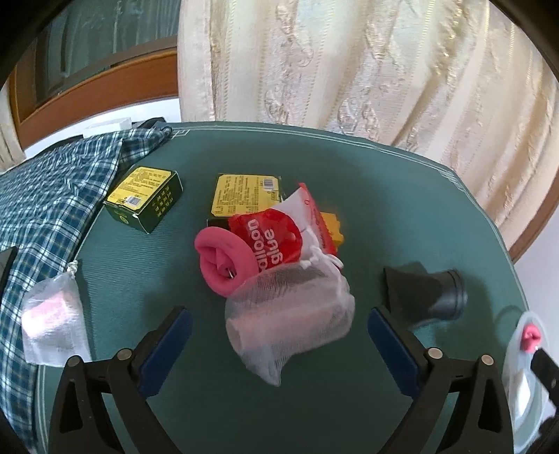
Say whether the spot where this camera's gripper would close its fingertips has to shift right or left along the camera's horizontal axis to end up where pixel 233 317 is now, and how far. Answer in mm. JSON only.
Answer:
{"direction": "left", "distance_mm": 27}

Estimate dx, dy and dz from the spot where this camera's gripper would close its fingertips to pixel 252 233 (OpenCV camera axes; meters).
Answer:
(-0.020, -0.043, 0.028)

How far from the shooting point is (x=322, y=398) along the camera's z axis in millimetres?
123

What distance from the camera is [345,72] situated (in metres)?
0.30

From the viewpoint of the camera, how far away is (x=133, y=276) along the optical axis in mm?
162

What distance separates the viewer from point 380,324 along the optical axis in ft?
0.30

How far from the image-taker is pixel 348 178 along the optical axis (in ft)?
0.98

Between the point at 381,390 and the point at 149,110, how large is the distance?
0.62 meters

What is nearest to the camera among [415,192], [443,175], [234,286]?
[234,286]

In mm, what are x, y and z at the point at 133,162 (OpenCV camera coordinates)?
(-236, -134, 268)

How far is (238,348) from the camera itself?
11.4 centimetres

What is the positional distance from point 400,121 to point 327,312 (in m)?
0.50

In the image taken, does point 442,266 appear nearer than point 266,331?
No

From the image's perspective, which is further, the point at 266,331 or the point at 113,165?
the point at 113,165

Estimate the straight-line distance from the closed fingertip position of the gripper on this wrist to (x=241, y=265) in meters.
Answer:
0.03

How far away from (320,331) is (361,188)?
0.778ft

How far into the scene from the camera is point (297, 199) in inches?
5.91

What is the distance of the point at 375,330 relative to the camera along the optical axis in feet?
0.32

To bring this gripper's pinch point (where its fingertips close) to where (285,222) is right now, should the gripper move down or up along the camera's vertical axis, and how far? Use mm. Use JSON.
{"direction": "up", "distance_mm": 50}

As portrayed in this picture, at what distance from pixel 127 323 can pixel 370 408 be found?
0.20m

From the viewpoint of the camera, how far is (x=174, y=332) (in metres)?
0.09

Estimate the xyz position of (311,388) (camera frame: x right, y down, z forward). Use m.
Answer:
(0.022, 0.102, 0.128)

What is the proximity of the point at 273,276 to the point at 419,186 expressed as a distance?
1.175 ft

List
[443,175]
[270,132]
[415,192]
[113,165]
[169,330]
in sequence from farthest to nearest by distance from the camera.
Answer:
[443,175] > [270,132] > [415,192] > [113,165] > [169,330]

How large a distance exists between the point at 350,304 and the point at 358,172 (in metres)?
0.26

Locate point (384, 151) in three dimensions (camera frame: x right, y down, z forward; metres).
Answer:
(0.232, -0.209, 0.405)

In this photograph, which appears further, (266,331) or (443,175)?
(443,175)
